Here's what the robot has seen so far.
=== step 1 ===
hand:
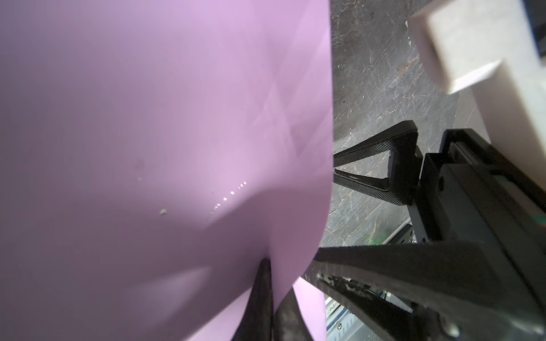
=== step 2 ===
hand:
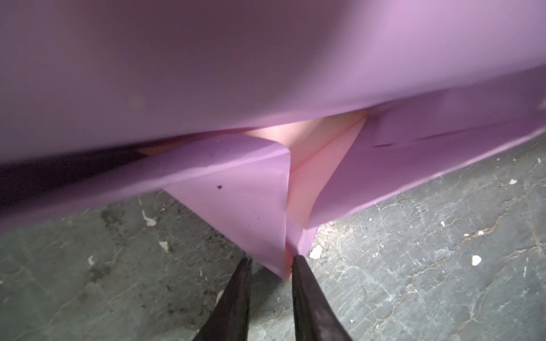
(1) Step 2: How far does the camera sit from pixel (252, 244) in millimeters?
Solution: Maybe 90 mm.
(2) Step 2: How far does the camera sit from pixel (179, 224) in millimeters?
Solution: Looks like 90 mm.
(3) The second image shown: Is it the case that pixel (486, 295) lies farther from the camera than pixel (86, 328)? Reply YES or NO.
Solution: YES
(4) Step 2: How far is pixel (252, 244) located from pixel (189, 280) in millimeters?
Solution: Close to 35 mm.
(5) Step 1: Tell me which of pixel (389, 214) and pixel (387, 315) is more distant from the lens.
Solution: It would be pixel (389, 214).
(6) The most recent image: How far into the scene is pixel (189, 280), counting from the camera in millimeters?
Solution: Roughly 92 mm from the viewpoint.
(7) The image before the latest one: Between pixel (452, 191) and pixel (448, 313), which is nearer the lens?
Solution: Pixel (448, 313).
